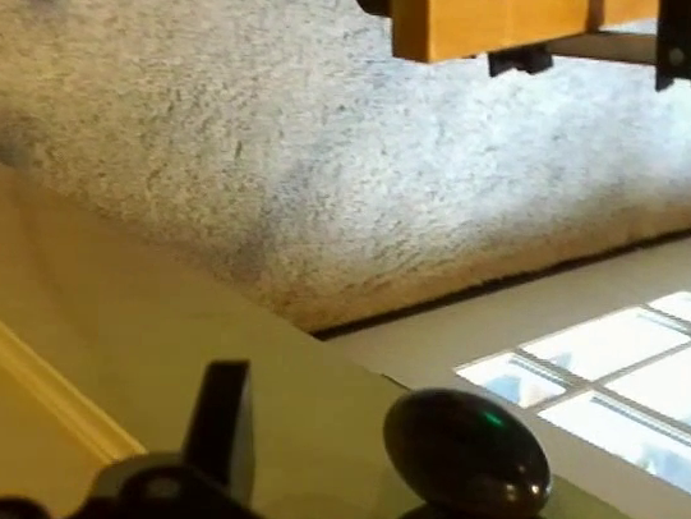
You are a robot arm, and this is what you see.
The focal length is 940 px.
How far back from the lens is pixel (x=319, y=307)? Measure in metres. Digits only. 1.46
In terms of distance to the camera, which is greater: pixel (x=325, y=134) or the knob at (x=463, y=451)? pixel (x=325, y=134)
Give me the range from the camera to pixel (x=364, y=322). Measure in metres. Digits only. 1.52
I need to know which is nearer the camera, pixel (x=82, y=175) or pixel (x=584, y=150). pixel (x=82, y=175)
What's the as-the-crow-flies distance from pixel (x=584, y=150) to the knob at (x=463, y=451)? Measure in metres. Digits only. 1.56
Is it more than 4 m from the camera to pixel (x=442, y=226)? No
